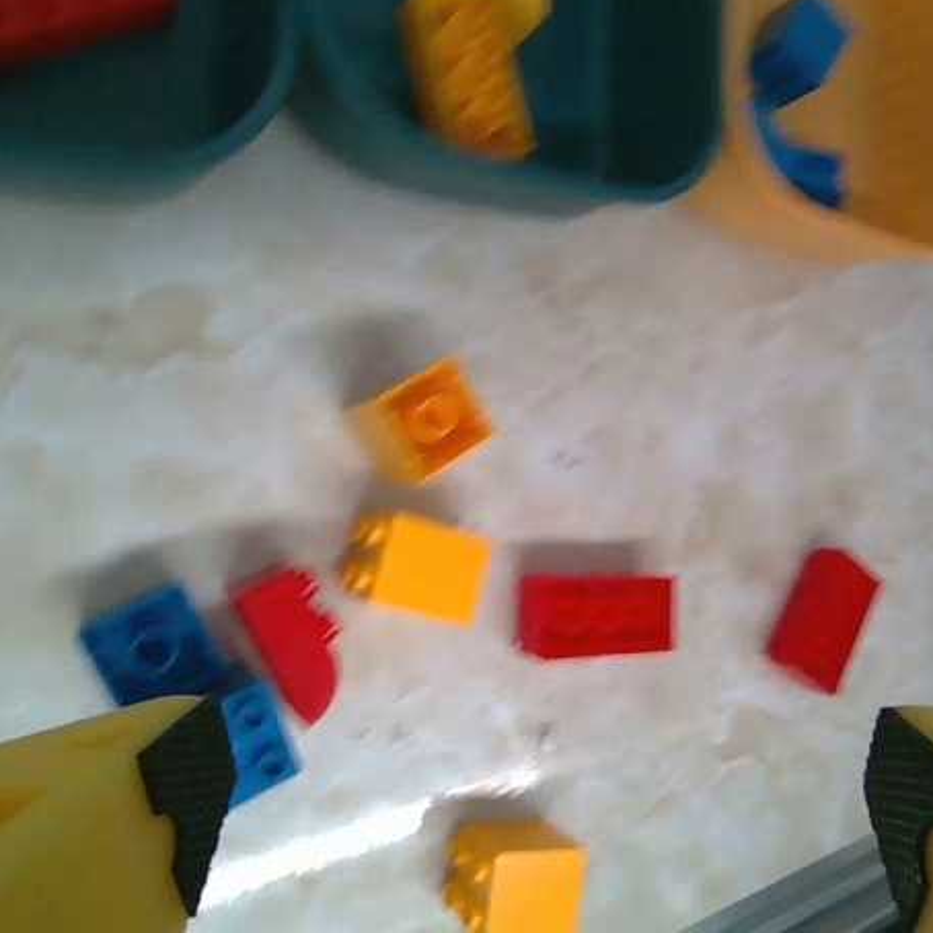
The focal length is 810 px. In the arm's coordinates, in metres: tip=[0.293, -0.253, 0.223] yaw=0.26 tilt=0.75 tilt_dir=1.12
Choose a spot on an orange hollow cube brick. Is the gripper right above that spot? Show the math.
Orange hollow cube brick: pixel (518, 872)
Spot straight below the gripper: (242, 601)
Gap right in the image ≈ 0.096 m
Gap up in the image ≈ -0.100 m
Image right, in the arm's axes = (cos(yaw), sin(yaw)) = (cos(0.26), sin(0.26)) = (0.966, 0.257)
Image up, in the arm's axes = (-sin(yaw), cos(yaw)) = (-0.257, 0.966)
Move = gap right × image right + gap up × image up = 0.096 × (0.966, 0.257) + (-0.100) × (-0.257, 0.966) = (0.118, -0.072) m
Goal = tip + move = (0.293, -0.253) + (0.118, -0.072) = (0.411, -0.325) m
Length of the move = √(0.118² + (-0.072)²) = 0.138 m
Lined up (within 0.02 m)? 0.138 ≥ 0.02, so no
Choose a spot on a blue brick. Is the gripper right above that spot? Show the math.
Blue brick: pixel (153, 650)
Spot straight below the gripper: (242, 601)
Gap right in the image ≈ -0.024 m
Gap up in the image ≈ -0.015 m
Image right, in the arm's axes = (cos(yaw), sin(yaw)) = (cos(0.26), sin(0.26)) = (0.966, 0.257)
Image up, in the arm's axes = (-sin(yaw), cos(yaw)) = (-0.257, 0.966)
Move = gap right × image right + gap up × image up = -0.024 × (0.966, 0.257) + (-0.015) × (-0.257, 0.966) = (-0.019, -0.021) m
Goal = tip + move = (0.293, -0.253) + (-0.019, -0.021) = (0.274, -0.274) m
Length of the move = √((-0.019)² + (-0.021)²) = 0.028 m
Lined up (within 0.02 m)? 0.028 ≥ 0.02, so no
